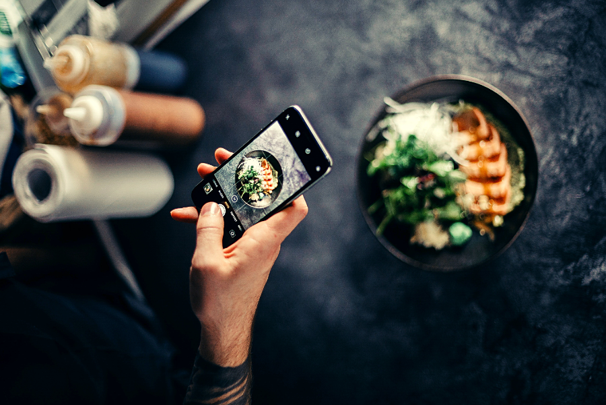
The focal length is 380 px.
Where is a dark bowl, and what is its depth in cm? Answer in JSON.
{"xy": [476, 242], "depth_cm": 48.8}
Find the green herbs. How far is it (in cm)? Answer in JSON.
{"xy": [415, 183], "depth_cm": 45.4}
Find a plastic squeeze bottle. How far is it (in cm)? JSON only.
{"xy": [113, 66], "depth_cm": 48.1}
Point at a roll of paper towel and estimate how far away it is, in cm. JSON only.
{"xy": [89, 183], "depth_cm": 45.9}
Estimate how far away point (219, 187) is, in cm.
40.6
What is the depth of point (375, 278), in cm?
55.2
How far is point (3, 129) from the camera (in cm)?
50.0
